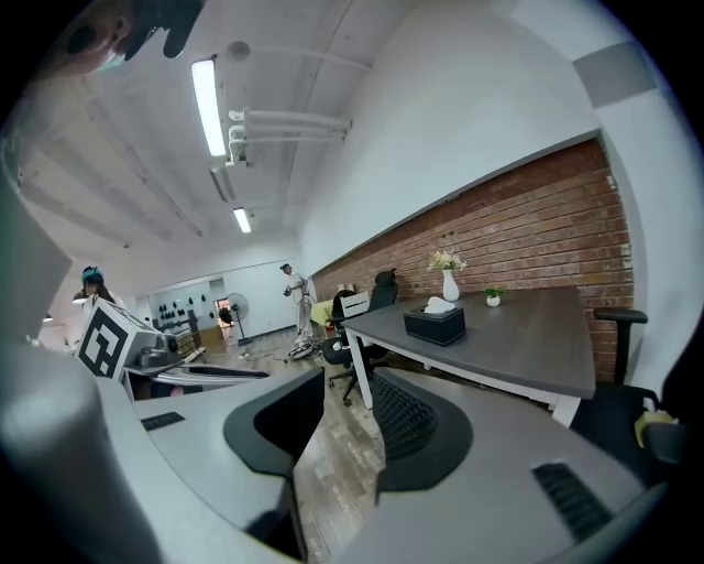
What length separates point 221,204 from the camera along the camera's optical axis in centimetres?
290.5

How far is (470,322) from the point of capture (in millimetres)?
592

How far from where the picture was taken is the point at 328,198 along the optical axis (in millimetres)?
2449

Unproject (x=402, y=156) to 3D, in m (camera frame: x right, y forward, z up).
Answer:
(0.419, 1.097, 1.033)

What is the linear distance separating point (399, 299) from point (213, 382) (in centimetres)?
175.5

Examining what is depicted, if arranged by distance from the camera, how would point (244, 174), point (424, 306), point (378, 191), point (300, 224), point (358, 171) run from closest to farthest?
1. point (424, 306)
2. point (378, 191)
3. point (358, 171)
4. point (244, 174)
5. point (300, 224)

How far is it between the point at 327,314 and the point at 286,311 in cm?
276.9

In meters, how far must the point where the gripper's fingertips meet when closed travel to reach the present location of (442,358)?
0.47

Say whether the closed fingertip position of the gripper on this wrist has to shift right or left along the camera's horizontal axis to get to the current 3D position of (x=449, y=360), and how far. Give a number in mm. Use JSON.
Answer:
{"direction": "right", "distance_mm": 299}

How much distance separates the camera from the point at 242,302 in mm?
4077

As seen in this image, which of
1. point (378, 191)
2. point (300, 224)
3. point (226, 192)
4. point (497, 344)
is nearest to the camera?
point (497, 344)

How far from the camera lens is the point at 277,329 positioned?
4369 mm

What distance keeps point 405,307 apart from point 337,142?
2141 millimetres

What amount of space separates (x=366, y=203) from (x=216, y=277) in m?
4.63

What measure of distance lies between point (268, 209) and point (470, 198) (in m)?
4.03

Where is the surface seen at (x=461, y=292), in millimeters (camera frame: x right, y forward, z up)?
(833, 1099, -46)

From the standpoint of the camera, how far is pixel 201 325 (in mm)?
3887

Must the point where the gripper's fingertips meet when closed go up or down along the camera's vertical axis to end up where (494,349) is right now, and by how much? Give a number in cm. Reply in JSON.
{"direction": "down", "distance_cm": 12.9}

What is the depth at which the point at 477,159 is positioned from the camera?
653 millimetres

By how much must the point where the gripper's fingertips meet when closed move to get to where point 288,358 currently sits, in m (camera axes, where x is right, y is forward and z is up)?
(-0.969, 2.350, -1.107)

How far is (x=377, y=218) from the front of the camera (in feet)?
5.13

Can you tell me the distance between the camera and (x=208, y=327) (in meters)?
3.98

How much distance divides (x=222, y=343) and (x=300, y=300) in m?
3.29

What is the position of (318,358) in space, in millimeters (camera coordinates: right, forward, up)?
(-462, 2325, -1072)

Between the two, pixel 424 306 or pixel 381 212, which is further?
pixel 381 212

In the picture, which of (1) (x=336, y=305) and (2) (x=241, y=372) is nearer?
(2) (x=241, y=372)
